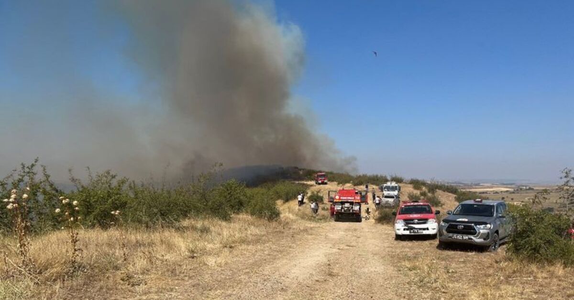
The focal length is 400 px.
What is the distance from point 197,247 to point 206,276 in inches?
112

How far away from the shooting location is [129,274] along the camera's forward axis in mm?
7172

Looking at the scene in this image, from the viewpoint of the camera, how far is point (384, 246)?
13508 millimetres

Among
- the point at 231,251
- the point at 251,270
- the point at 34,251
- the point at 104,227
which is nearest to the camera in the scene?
the point at 34,251

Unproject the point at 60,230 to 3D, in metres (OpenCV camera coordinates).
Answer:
(-6.44, 2.28, 11.25)

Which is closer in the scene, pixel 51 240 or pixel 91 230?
pixel 51 240

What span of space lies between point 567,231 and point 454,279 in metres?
3.75

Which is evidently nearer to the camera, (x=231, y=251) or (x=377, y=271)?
(x=377, y=271)

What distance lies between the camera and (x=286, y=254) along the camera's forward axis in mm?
10891

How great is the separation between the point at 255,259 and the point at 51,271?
4689mm

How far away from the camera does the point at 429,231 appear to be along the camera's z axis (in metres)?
14.9

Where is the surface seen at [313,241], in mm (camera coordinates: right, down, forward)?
(933, 3278, 14164)

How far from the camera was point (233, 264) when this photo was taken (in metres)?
9.01

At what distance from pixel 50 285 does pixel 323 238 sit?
10.9 metres

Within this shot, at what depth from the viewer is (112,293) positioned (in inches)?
240

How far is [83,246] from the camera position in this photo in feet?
28.1

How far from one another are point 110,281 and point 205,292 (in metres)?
1.60

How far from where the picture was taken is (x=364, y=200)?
1134 inches

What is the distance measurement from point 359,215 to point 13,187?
818 inches

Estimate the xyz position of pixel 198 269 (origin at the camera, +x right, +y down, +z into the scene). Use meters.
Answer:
(-1.85, 2.50, 8.24)

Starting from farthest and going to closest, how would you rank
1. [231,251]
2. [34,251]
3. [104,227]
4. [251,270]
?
[104,227] → [231,251] → [251,270] → [34,251]

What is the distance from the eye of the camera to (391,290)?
7023 millimetres

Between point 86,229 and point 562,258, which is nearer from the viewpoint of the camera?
point 562,258
